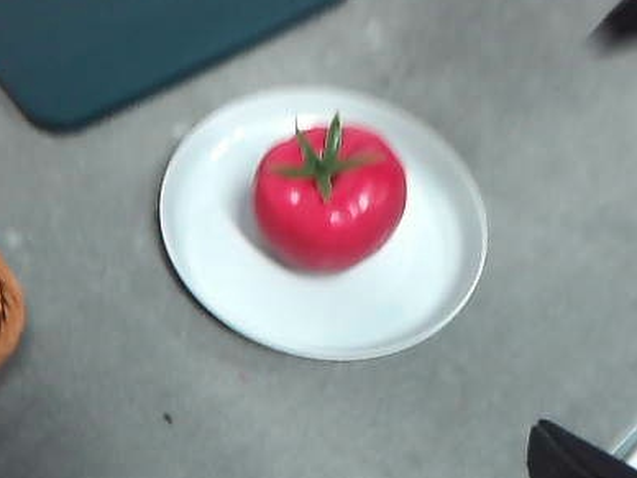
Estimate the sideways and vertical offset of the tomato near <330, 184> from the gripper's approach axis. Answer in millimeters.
right by 38 millimeters / down by 25 millimeters

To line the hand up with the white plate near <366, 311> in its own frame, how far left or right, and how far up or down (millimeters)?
right by 59 millimeters / down by 95 millimeters

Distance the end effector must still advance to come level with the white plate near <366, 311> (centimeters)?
about 27.0 centimeters

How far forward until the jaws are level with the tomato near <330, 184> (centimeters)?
about 27.6 centimeters

